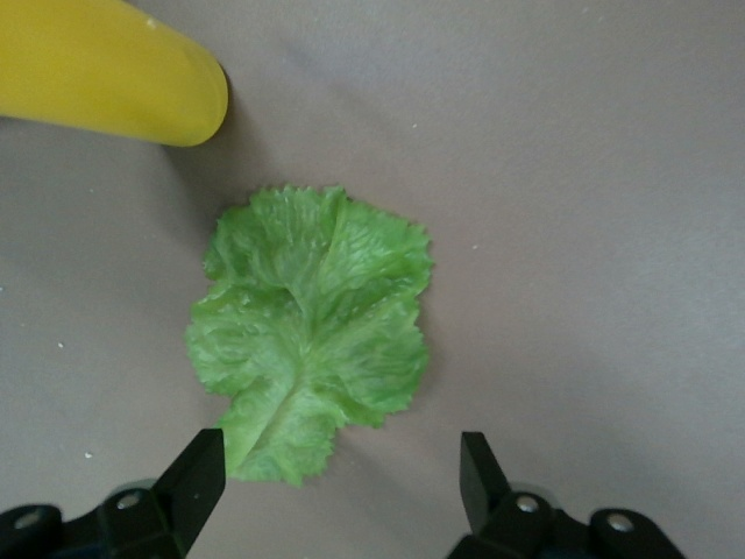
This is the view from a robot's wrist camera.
Compared with the crinkly green lettuce leaf, which side edge of the frame is the yellow mustard bottle at (91,64) farther from, left or right?
A. left
B. right
=> B. right
Project the centers of the yellow mustard bottle at (91,64) and the crinkly green lettuce leaf onto the image's horizontal axis. Which end of the resulting interval, left or right, comes from the yellow mustard bottle at (91,64)?
A. right
B. left
=> B. left
Sorting items by how far they are from the camera, closest first, does the yellow mustard bottle at (91,64) come after the crinkly green lettuce leaf?
A. yes
B. no
=> B. no
